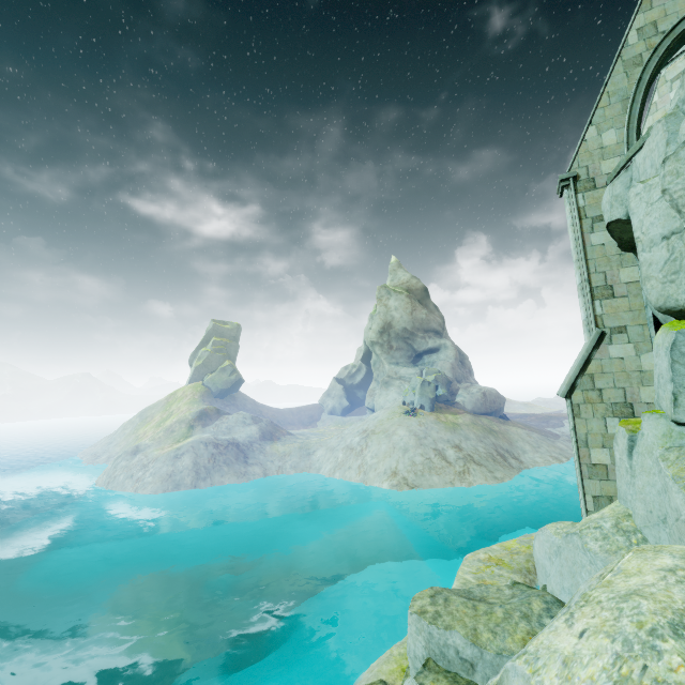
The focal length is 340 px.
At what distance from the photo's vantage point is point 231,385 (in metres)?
66.0

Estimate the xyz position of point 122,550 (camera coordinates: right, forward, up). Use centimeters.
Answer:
(-1890, 2944, -1789)

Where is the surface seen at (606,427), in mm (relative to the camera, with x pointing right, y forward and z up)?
(7246, 9406, -2337)

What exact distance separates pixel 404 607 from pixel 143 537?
83.7ft

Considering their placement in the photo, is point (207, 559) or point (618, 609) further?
point (207, 559)

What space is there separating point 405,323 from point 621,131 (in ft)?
151

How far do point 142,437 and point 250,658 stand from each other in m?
46.5

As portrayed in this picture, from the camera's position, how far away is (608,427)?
9383mm

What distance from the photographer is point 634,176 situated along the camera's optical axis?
750cm

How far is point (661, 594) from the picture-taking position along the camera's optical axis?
2.05 meters

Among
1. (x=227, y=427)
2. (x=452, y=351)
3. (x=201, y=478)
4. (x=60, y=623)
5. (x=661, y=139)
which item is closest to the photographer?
(x=661, y=139)

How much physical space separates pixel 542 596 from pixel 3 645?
3513cm

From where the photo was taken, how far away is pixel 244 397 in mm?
69250

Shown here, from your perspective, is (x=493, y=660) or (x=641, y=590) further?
(x=493, y=660)

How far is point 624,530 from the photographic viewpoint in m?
7.00

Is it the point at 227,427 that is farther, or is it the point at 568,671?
the point at 227,427

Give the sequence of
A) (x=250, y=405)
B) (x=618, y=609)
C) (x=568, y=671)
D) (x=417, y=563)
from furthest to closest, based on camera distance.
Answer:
(x=250, y=405) → (x=417, y=563) → (x=618, y=609) → (x=568, y=671)

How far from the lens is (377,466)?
35875 millimetres

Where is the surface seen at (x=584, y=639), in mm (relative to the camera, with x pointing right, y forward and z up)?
(1429, 2020, -1751)

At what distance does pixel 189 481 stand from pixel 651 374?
131 ft

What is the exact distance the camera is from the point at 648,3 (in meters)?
9.91

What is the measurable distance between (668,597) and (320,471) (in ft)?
135

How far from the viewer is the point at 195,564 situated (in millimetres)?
28078
